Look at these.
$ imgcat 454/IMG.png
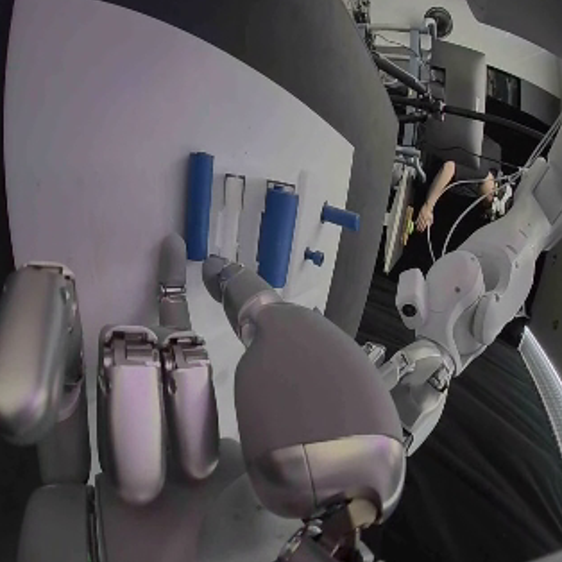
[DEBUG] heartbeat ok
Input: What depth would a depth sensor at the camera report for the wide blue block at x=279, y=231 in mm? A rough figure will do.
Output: 170 millimetres
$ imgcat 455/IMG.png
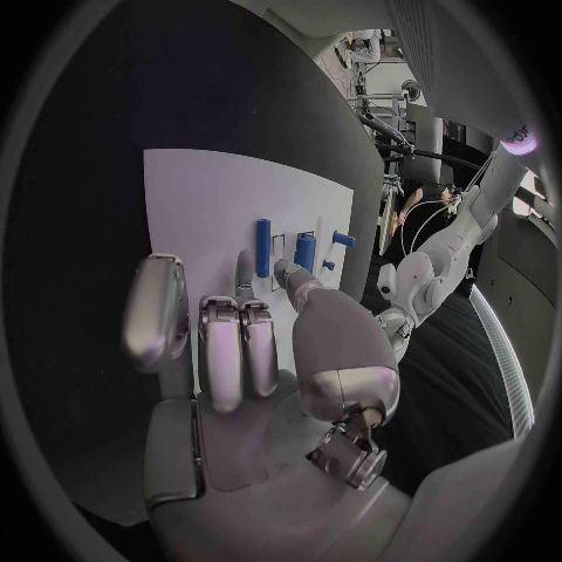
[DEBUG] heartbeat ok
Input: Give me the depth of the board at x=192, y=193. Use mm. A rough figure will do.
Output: 106 millimetres
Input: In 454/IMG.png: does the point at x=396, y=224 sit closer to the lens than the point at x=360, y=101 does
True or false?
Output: False
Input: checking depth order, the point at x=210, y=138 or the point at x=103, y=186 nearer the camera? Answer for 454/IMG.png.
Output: The point at x=103, y=186
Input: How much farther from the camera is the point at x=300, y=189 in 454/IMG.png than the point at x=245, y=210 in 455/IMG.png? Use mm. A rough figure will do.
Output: 89 millimetres
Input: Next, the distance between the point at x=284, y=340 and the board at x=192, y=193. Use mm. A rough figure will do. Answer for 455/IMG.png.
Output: 226 millimetres
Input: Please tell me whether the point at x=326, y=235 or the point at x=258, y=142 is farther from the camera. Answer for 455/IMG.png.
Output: The point at x=326, y=235
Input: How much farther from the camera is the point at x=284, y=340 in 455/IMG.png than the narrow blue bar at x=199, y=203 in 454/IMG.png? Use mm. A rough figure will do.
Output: 138 millimetres
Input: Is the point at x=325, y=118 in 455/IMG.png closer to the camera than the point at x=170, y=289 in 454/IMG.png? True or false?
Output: False
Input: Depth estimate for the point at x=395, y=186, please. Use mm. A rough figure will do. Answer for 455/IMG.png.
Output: 1141 millimetres
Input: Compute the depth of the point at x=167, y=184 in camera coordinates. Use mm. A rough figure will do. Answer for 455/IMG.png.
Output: 89 millimetres
